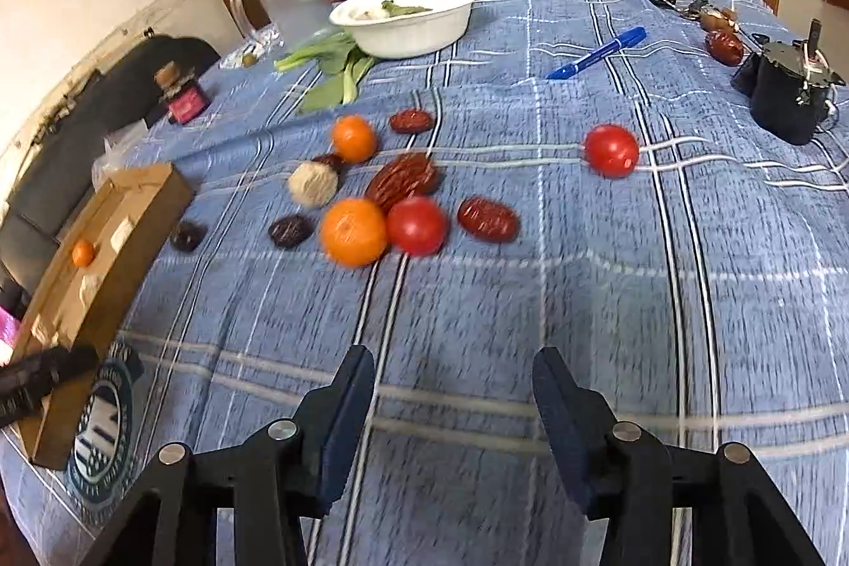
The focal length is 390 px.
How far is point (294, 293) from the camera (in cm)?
20.9
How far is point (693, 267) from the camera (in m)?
0.161
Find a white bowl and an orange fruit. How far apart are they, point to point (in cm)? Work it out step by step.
White bowl: pixel (401, 37), depth ≈ 31.1 cm
Orange fruit: pixel (353, 229), depth ≈ 19.1 cm
Difference in the image plane ≈ 18.2 cm
Depth difference = 31.1 − 19.1 = 12.0 cm
Straight-line distance = √(difference in the image plane² + depth difference²) = √(18.2² + 12.0²) = 21.8 cm
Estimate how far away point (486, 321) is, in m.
0.174
